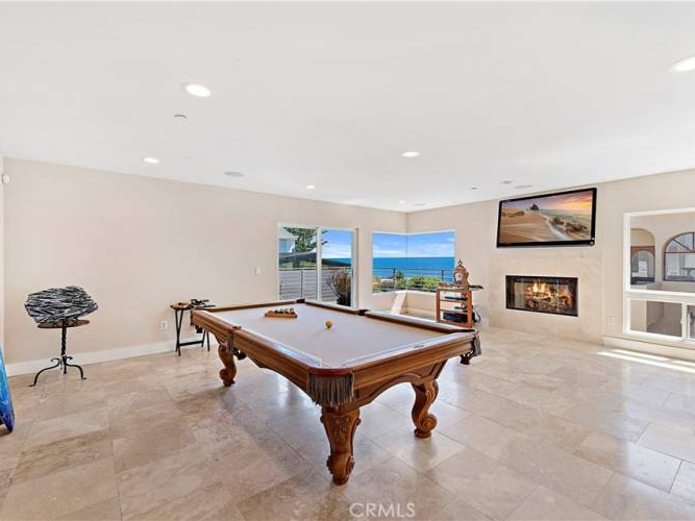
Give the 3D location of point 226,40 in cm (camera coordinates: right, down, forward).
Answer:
(-63, -116, 180)

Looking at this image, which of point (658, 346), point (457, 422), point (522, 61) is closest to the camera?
point (522, 61)

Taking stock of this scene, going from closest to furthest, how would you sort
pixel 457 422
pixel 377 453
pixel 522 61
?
pixel 522 61
pixel 377 453
pixel 457 422

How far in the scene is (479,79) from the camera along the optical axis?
2139mm

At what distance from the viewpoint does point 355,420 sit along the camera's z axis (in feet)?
6.75

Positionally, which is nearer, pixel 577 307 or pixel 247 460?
pixel 247 460

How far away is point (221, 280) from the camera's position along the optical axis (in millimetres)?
5405

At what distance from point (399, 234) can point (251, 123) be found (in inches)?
228

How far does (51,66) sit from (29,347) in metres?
3.56

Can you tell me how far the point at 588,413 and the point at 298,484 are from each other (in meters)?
2.51

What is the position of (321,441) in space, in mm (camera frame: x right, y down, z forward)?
(-188, 1328, 2489)

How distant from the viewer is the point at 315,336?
107 inches

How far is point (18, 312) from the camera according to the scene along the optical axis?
13.2 ft

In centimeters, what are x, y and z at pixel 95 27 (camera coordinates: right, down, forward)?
(-126, -116, 172)

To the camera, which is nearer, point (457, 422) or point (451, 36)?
point (451, 36)

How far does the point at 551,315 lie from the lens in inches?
226

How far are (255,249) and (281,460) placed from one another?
395 cm

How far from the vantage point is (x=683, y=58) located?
1896mm

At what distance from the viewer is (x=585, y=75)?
208 centimetres

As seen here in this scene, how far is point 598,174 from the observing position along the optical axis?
460 centimetres

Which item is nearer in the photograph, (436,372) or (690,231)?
(436,372)

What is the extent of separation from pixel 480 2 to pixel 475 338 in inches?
80.1

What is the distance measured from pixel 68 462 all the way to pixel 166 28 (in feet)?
8.94
